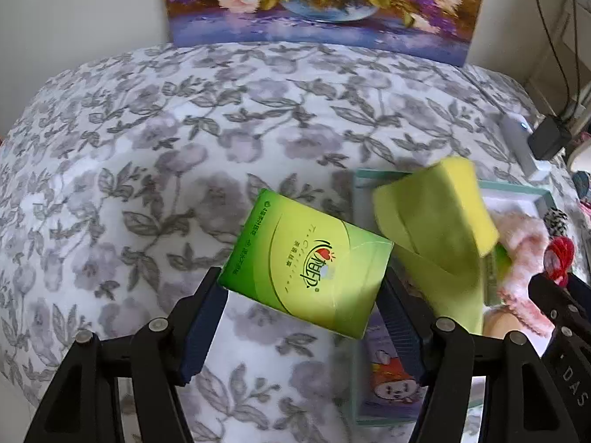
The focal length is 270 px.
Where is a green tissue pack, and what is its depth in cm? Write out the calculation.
Location: (307, 265)
Edge pixels: (239, 236), (377, 294)
Size in the image = sqrt((377 - 239)^2 + (294 - 236)^2) = 150 px
Physical size ≈ 6.2 cm
Depth = focal length * physical size / size in the image = 270 * 6.2 / 150 = 11.2 cm
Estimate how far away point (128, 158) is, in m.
0.307
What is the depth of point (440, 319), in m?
0.076
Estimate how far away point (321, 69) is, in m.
0.389
